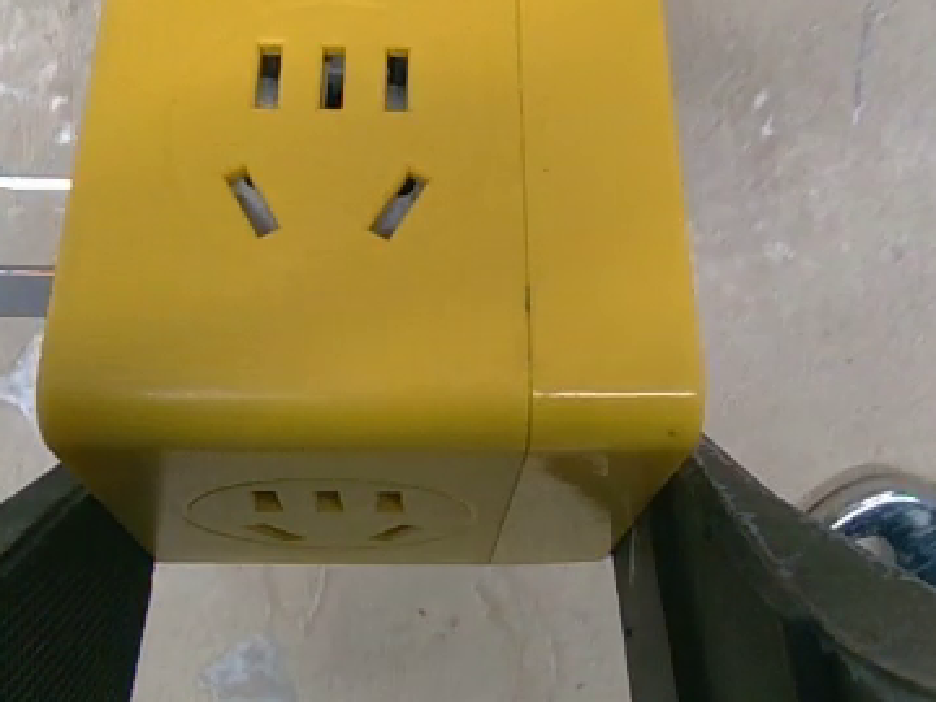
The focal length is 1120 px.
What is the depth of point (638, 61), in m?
0.110
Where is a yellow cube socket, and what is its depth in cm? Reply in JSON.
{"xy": [370, 373], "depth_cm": 9.6}
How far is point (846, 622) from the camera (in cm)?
8.1
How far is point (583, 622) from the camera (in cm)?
21.1
